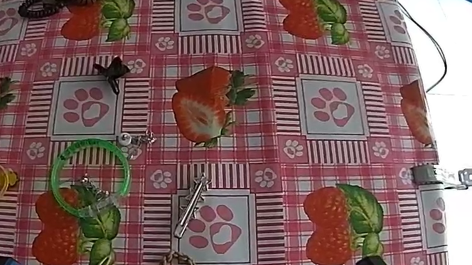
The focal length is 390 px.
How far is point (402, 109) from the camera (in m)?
0.39
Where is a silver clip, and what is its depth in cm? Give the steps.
Pixel: (201, 183)
Edges: (179, 238), (205, 173)
Apparent span = sqrt((205 - 179)^2 + (238 - 173)^2) = 70 px
Real span: about 6.4 cm
Depth = focal length * real span / apparent span = 390 * 6.4 / 70 = 35.7 cm
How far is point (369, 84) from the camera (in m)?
0.39
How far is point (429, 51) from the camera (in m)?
1.06
